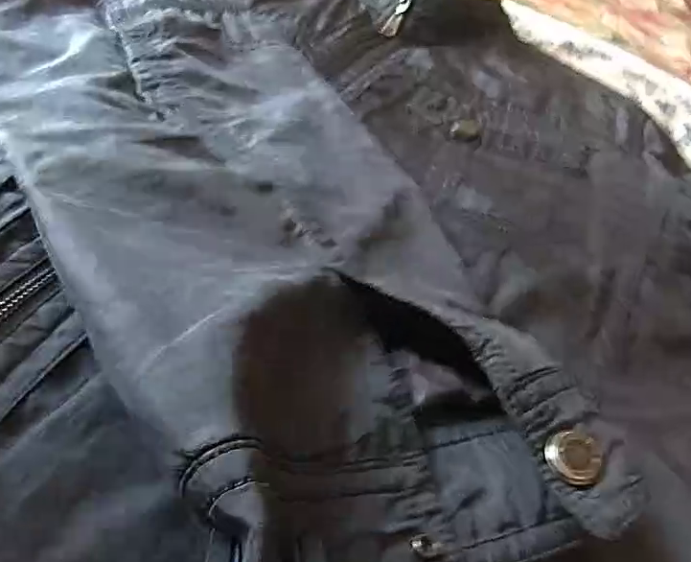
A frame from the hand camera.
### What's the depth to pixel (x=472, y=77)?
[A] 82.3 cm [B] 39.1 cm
[B] 39.1 cm

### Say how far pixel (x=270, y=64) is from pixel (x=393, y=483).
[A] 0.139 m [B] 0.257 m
[B] 0.257 m

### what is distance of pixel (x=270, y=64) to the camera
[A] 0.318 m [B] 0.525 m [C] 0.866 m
[A] 0.318 m

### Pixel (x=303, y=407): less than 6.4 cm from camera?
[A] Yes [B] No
[B] No

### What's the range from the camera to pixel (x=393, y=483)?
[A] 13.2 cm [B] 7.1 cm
[A] 13.2 cm

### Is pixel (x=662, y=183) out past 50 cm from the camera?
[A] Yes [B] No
[B] No

